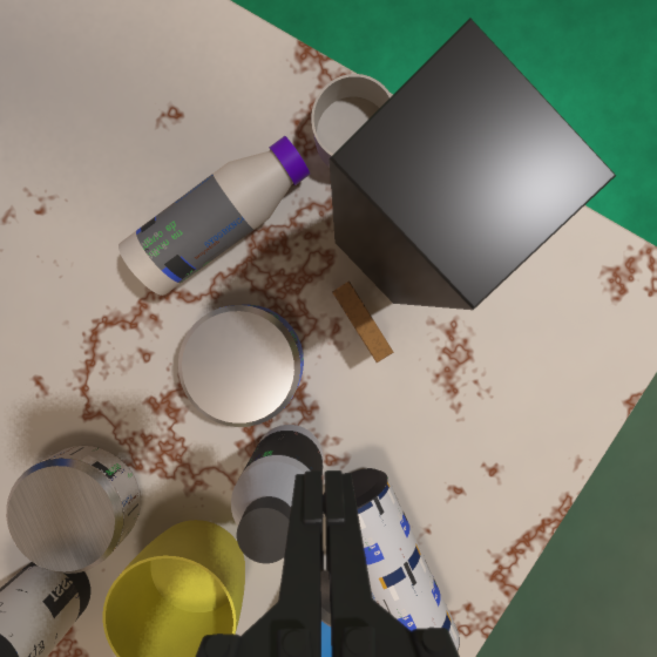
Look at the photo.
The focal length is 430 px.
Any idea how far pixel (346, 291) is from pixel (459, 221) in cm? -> about 15.9cm
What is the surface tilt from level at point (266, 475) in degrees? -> about 59 degrees
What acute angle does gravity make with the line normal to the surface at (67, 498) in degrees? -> about 0 degrees
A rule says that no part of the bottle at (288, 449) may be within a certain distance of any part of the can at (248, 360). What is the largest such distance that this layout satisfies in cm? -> about 1.3cm
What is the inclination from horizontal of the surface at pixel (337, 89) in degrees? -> about 89 degrees
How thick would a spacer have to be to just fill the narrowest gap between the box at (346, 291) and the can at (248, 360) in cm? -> about 3.9cm
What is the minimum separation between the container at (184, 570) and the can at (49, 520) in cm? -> about 1.6cm
